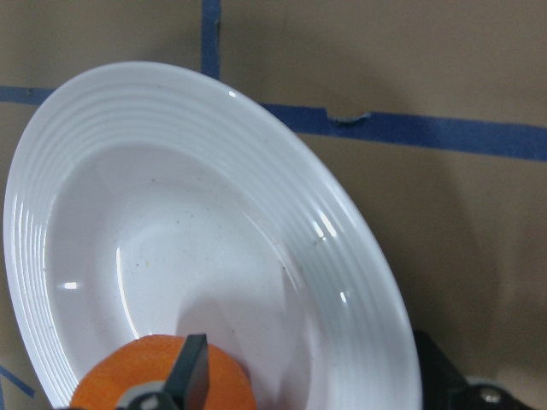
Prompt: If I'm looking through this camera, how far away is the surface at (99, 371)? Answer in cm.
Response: 16.3

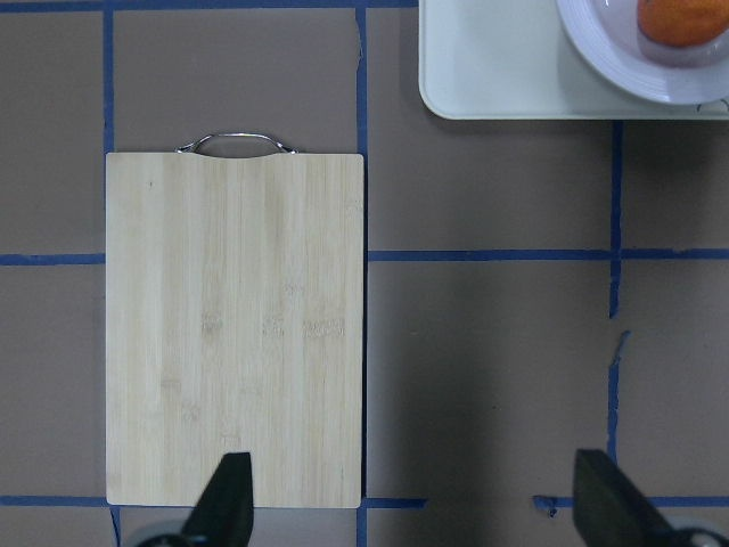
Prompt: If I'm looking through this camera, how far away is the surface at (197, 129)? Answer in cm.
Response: 49.7

